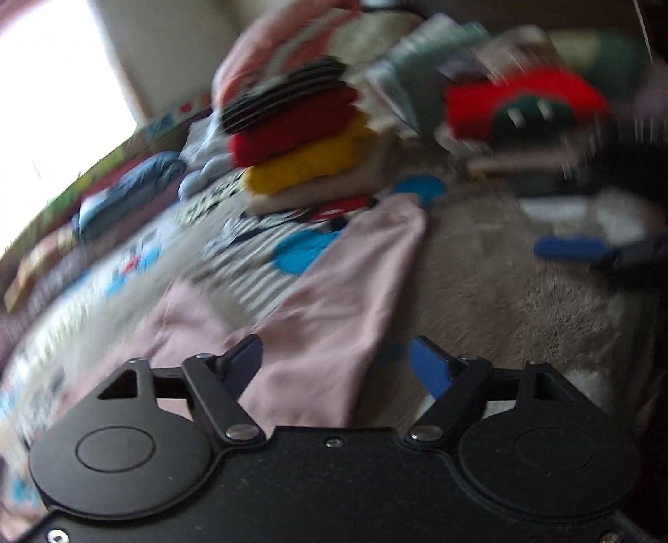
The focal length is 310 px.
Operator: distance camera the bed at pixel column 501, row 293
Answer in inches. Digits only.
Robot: 7.4
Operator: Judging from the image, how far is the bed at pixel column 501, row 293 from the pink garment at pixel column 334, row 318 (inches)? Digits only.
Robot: 4.7
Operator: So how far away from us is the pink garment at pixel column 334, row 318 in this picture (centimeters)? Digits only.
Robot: 22.2
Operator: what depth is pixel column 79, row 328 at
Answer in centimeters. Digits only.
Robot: 49.7
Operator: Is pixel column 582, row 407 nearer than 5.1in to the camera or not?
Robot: Yes
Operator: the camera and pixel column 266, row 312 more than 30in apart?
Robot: No
